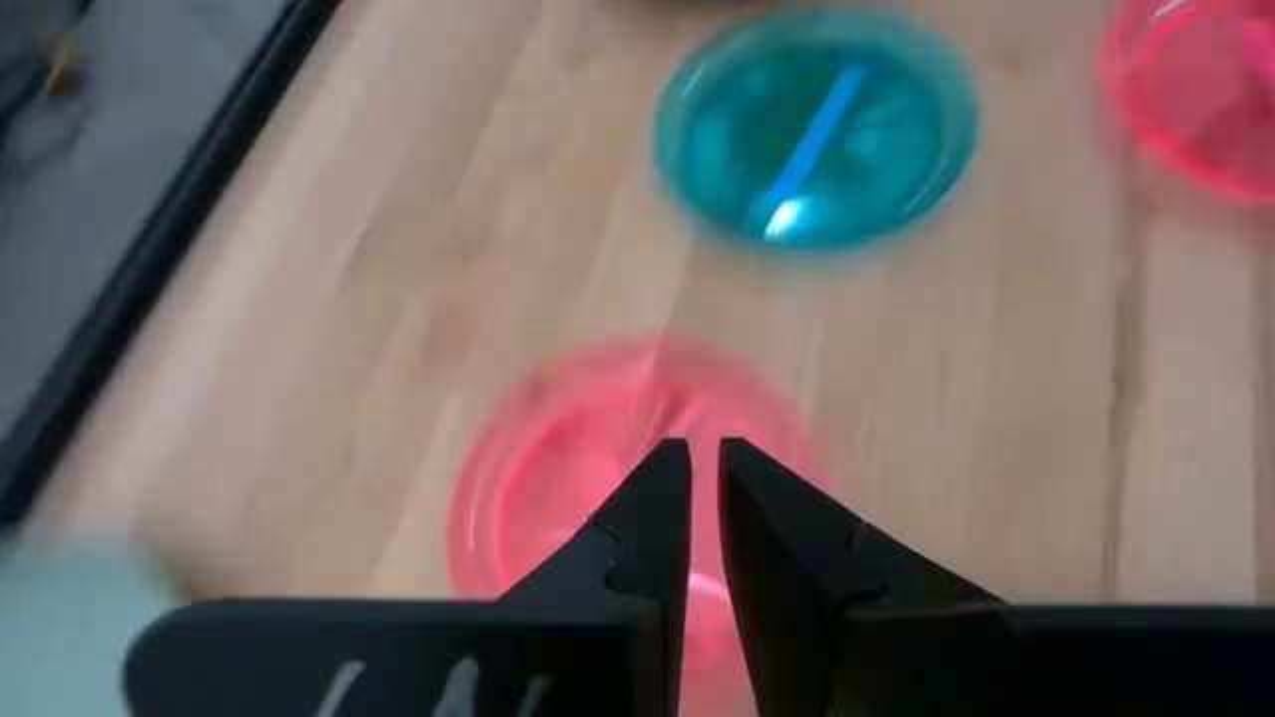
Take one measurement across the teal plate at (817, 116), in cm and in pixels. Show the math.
Physical span ≈ 15.9 cm
Edge pixels: (656, 128), (975, 128)
Apparent span = 975 − 656 = 319 px
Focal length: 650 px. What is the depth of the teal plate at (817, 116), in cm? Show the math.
Depth = focal length × physical span / apparent span = 650 × 15.9 / 319 = 32.4 cm
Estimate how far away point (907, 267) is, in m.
0.294
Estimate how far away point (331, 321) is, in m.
0.345
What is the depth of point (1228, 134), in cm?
28.8
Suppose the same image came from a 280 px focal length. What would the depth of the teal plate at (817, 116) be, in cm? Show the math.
Depth = focal length × physical span / apparent span = 280 × 15.9 / 319 = 14.0 cm
